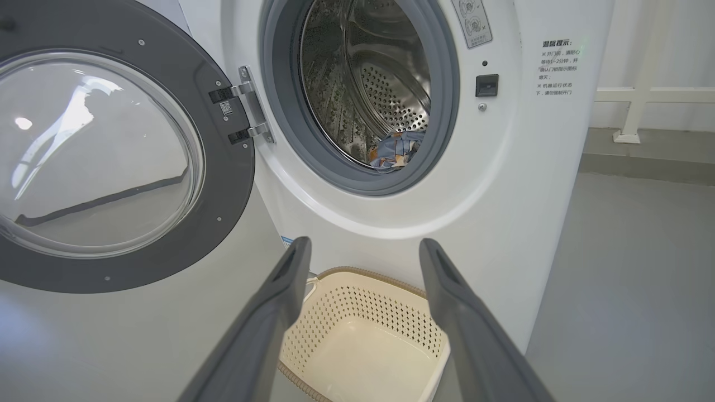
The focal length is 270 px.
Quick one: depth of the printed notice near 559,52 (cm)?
approximately 22.1 centimeters
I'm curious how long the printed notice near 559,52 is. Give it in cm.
approximately 4.5 centimeters
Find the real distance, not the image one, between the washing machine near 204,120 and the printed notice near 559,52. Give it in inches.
approximately 18.2 inches
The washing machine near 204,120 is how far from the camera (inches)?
approximately 16.8 inches
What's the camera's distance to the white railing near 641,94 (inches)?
approximately 29.8 inches
